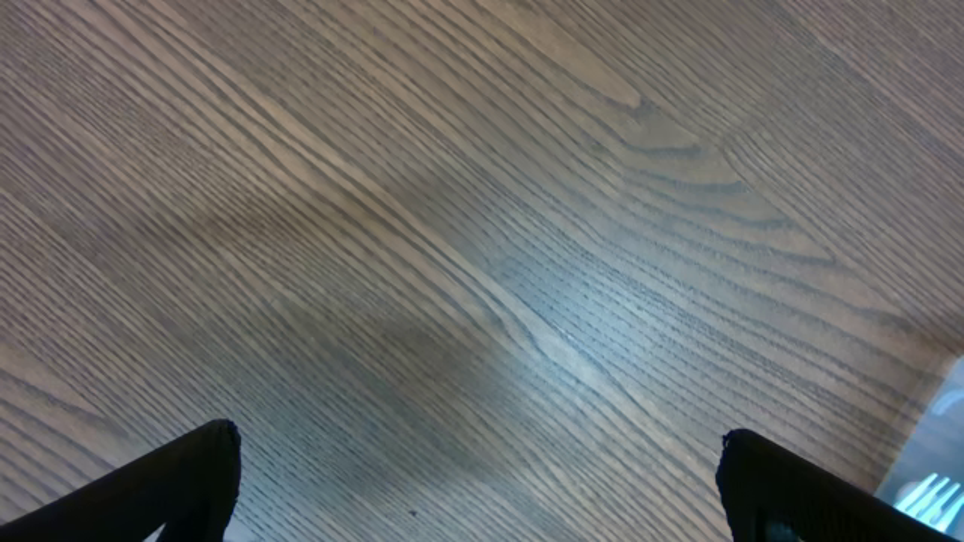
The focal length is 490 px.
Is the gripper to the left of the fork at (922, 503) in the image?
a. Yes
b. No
a
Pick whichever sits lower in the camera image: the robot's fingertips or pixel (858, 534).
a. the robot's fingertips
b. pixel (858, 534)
b
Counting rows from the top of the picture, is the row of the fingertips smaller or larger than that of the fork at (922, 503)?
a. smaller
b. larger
a
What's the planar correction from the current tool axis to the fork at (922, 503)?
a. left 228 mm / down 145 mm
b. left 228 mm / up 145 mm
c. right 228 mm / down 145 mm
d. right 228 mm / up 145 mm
c
